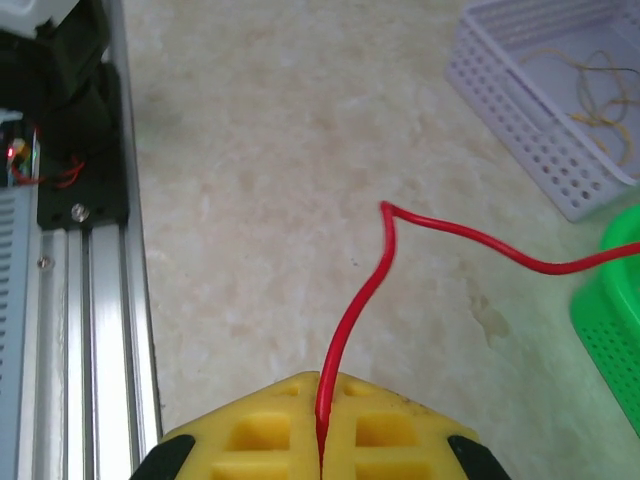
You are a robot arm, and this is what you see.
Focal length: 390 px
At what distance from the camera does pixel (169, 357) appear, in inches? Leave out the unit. 11.8
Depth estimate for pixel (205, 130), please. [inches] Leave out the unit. 15.8
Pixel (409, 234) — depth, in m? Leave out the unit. 0.373
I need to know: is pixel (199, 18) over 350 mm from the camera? yes
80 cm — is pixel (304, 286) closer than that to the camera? yes
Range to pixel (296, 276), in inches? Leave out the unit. 13.4
